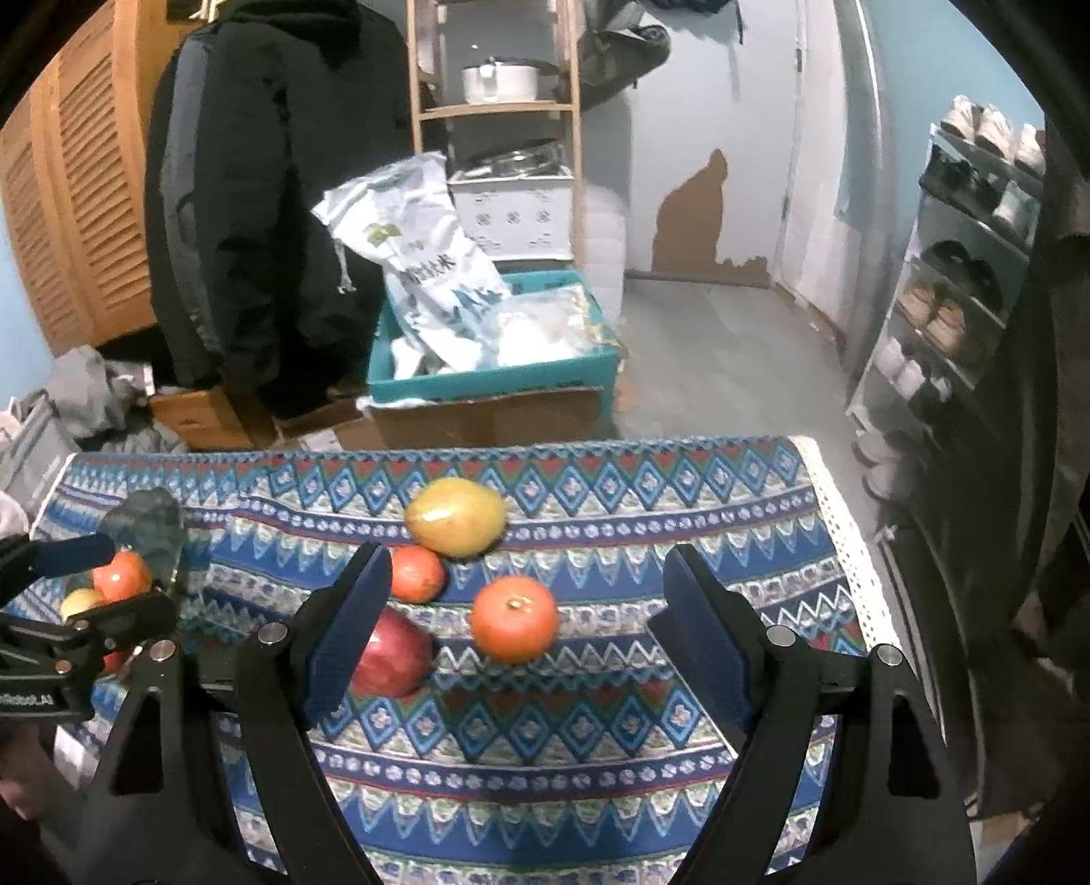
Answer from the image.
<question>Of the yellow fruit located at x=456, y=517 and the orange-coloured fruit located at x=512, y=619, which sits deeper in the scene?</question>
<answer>yellow fruit</answer>
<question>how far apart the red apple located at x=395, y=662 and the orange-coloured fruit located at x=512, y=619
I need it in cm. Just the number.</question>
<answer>8.2</answer>
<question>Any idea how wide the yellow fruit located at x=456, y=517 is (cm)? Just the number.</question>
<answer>7.3</answer>
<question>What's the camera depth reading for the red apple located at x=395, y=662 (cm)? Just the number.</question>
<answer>23.1</answer>
